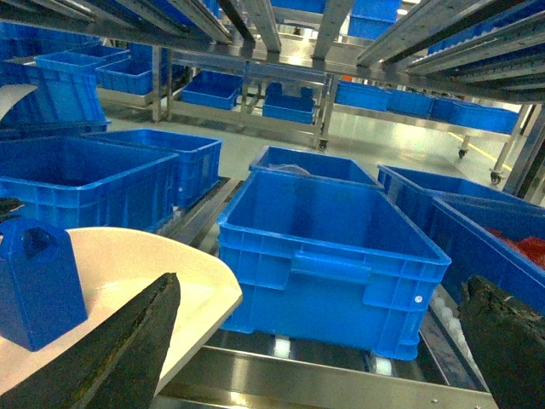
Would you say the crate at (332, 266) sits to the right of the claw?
Yes

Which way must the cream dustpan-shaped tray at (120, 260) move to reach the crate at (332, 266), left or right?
Right

